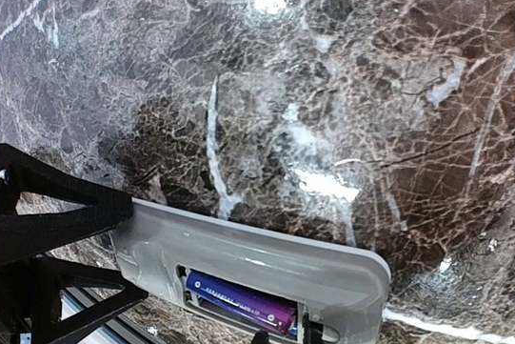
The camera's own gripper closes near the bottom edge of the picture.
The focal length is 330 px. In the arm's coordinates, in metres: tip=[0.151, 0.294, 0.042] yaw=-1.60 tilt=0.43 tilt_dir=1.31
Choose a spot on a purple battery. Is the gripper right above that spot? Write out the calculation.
Purple battery: at (271, 313)
Where the gripper would land: (302, 316)
Error right in the picture ~ -0.011 m
Error up in the picture ~ 0.001 m
Picture right, in the arm's axes = (cos(yaw), sin(yaw)) = (cos(-1.60), sin(-1.60)) = (-0.029, -1.000)
Picture up, in the arm's axes = (-sin(yaw), cos(yaw)) = (1.000, -0.029)
Move = error right * picture right + error up * picture up = -0.011 * (-0.029, -1.000) + 0.001 * (1.000, -0.029) = (0.001, 0.011) m
Target = tip + move = (0.151, 0.294) + (0.001, 0.011) = (0.152, 0.305) m
Distance to move = sqrt(0.001**2 + 0.011**2) = 0.011 m
Lined up (within 0.02 m)? 0.011 < 0.02, so yes
